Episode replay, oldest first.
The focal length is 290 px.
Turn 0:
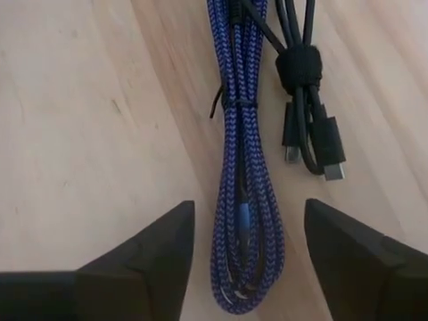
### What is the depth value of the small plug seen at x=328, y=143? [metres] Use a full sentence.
The z-distance from the camera to the small plug seen at x=328, y=143 is 0.116 metres.

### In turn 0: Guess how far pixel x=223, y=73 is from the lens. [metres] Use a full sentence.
The range from the camera to pixel x=223, y=73 is 0.124 metres.

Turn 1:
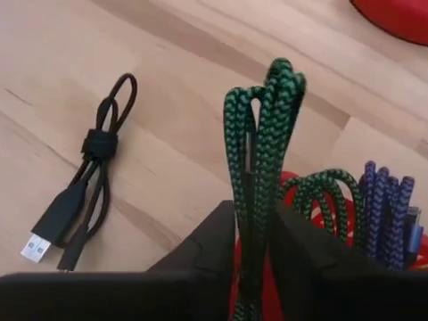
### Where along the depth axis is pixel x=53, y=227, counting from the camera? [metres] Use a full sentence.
From where the picture was taken, pixel x=53, y=227 is about 0.169 metres away.

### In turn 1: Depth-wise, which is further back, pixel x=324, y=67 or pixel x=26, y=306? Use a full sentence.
Comparing pixel x=26, y=306 and pixel x=324, y=67, the more distant object is pixel x=324, y=67.

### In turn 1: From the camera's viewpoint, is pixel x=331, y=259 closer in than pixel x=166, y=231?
Yes

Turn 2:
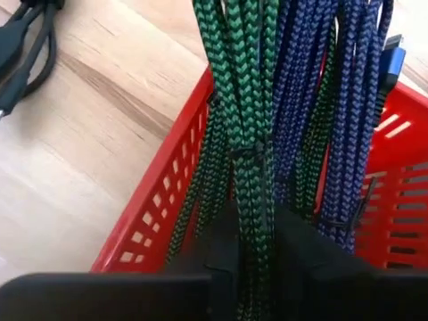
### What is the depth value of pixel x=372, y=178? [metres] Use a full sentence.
The distance from the camera to pixel x=372, y=178 comes out to 0.163 metres.

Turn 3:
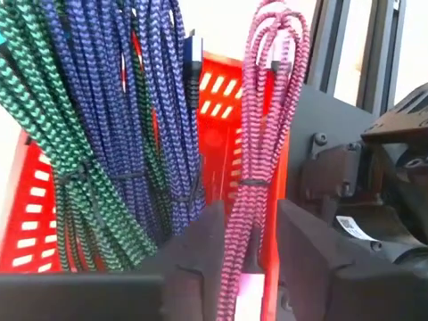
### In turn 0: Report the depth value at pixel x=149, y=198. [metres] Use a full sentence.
By my estimate, pixel x=149, y=198 is 0.130 metres from the camera.

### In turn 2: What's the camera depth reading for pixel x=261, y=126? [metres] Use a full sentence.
Pixel x=261, y=126 has a depth from the camera of 0.078 metres.

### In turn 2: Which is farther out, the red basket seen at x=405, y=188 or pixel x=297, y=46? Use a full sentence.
Of the two, the red basket seen at x=405, y=188 and pixel x=297, y=46, the farther is the red basket seen at x=405, y=188.

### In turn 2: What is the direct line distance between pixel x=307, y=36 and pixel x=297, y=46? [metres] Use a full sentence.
As the crow flies, pixel x=307, y=36 to pixel x=297, y=46 is 0.005 metres.

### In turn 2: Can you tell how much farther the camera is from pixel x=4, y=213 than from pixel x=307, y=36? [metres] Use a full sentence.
Relative to the camera, pixel x=4, y=213 is deeper than pixel x=307, y=36 by 0.041 metres.

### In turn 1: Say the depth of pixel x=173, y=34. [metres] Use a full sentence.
The distance from the camera to pixel x=173, y=34 comes out to 0.229 metres.

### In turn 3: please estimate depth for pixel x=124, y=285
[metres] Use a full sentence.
The depth at pixel x=124, y=285 is 0.035 metres.

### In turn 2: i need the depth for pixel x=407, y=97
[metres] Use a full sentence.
Pixel x=407, y=97 lies at roughly 0.128 metres from the camera.

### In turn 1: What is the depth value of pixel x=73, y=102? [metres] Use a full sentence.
The depth at pixel x=73, y=102 is 0.210 metres.

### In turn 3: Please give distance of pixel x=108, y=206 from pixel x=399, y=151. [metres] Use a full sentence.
The 3D distance between pixel x=108, y=206 and pixel x=399, y=151 comes to 0.110 metres.

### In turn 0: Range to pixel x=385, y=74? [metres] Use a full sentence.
Pixel x=385, y=74 lies at roughly 0.127 metres from the camera.

